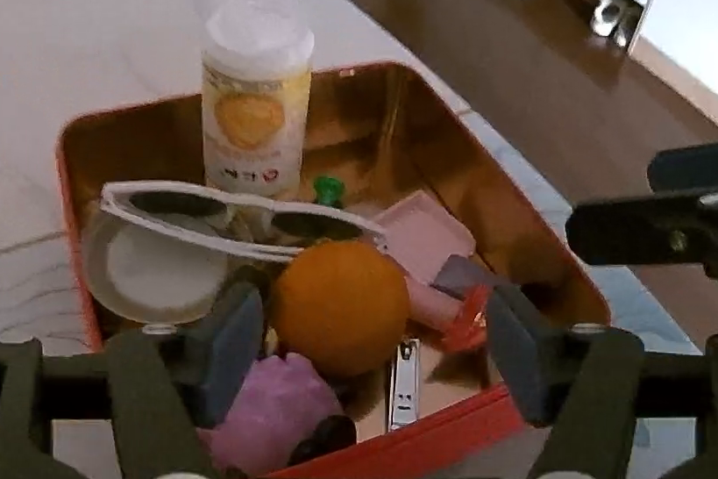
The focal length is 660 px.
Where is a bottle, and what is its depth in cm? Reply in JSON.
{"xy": [257, 56], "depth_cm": 24.4}
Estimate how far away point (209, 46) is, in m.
0.247
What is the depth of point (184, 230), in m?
0.266
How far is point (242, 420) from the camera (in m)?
0.197
